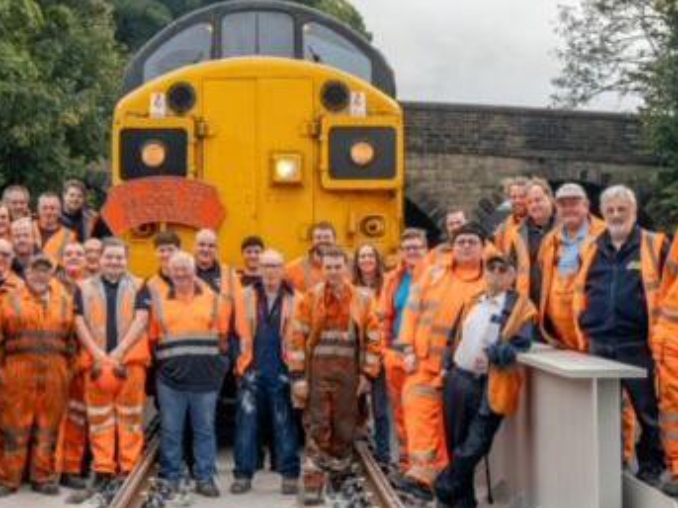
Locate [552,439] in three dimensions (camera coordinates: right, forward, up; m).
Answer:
(1.21, 7.23, -1.06)

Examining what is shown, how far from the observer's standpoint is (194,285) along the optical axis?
877 cm

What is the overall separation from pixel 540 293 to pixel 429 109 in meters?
21.7

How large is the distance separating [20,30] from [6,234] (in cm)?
1314

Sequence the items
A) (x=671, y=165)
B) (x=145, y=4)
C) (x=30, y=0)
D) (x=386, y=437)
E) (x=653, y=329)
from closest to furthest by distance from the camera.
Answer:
1. (x=653, y=329)
2. (x=386, y=437)
3. (x=30, y=0)
4. (x=671, y=165)
5. (x=145, y=4)

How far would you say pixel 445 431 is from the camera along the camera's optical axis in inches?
317

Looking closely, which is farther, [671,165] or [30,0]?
[671,165]

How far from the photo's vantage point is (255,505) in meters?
8.34

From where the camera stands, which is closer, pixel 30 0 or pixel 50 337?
pixel 50 337

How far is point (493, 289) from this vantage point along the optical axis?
7740mm

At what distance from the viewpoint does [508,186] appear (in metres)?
9.17

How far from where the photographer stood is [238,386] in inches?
361

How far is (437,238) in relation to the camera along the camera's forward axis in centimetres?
3126

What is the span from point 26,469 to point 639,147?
23367 millimetres

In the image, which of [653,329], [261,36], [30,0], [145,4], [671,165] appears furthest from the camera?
[145,4]

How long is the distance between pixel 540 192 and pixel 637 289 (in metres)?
1.52

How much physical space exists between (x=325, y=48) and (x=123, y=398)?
4866 millimetres

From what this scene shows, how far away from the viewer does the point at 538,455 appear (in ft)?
24.9

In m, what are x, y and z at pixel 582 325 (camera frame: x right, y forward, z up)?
(1.42, 7.45, -0.42)

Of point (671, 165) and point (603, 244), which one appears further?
point (671, 165)

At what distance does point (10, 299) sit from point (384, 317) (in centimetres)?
270

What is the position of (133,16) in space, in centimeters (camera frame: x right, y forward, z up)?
(-593, 3642, 684)

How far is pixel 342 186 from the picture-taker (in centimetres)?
1111
